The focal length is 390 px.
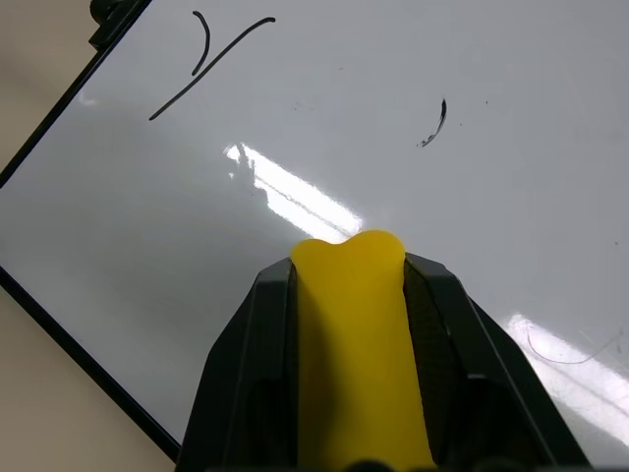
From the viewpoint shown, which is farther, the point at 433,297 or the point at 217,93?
the point at 217,93

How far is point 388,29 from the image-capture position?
15.0cm

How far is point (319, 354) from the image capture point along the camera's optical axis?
0.09 meters

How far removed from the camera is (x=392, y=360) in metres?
0.09

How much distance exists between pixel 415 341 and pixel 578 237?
78mm

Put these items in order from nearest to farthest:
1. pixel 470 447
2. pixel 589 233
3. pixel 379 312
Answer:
pixel 470 447 → pixel 379 312 → pixel 589 233

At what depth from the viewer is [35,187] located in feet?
0.52

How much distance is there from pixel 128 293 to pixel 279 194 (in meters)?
0.07

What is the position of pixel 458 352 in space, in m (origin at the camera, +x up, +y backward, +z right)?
(-0.020, -0.065, 0.025)

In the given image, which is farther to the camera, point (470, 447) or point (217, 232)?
point (217, 232)

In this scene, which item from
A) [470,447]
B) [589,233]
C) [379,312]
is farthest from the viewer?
[589,233]

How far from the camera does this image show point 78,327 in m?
0.15

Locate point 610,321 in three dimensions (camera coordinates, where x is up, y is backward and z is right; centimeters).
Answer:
(-2.6, -11.6, 9.1)

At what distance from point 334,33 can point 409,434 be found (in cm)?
14.2

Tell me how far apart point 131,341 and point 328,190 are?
0.09 metres

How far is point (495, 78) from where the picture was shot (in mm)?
140

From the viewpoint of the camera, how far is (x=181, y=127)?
0.15 m

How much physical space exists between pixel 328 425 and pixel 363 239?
4.4cm

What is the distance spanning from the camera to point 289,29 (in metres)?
0.16

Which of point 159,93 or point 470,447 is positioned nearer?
point 470,447

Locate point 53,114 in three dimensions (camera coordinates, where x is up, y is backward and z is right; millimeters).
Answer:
(53, -166, -111)

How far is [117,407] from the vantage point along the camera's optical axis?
13.8cm

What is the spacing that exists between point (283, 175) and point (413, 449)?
0.325ft
